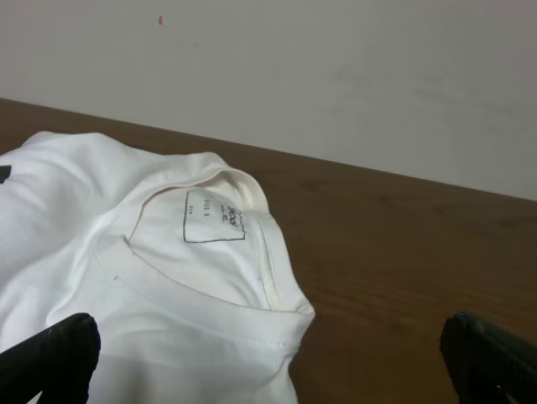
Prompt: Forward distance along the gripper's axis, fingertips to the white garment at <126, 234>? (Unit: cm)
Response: about 12.2 cm

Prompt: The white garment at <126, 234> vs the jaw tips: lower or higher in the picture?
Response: higher

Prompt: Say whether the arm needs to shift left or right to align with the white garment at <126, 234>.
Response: left

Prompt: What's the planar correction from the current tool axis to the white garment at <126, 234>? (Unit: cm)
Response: 9.0 cm left, then 4.5 cm down

